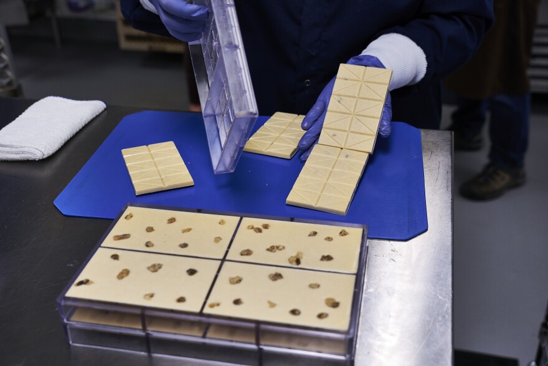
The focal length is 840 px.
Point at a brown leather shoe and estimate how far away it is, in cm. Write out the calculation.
Position in the image: (492, 183)
Endpoints: (459, 192), (524, 173)
Span in the image = √((524 - 459)² + (192 - 173)²) = 68 px
Real span ≈ 19.3 cm
Distance from the camera = focal length · real span / span in the image = 840 · 19.3 / 68 = 238.4 cm
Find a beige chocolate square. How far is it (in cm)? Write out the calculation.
Position in the image: (283, 295)
Endpoints: (212, 290), (350, 302)
Span in the image = √((350 - 212)² + (302 - 290)²) = 139 px
Real span ≈ 17.7 cm
Distance from the camera = focal length · real span / span in the image = 840 · 17.7 / 139 = 107.0 cm
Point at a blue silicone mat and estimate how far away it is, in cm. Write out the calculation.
Position in the image: (250, 179)
Endpoints: (81, 170), (424, 192)
Span in the image = √((424 - 81)² + (192 - 170)²) = 344 px
Real span ≈ 55.1 cm
Distance from the camera = focal length · real span / span in the image = 840 · 55.1 / 344 = 134.5 cm
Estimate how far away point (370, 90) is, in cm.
139.7
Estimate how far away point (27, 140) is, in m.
1.43
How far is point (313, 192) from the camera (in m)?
1.30
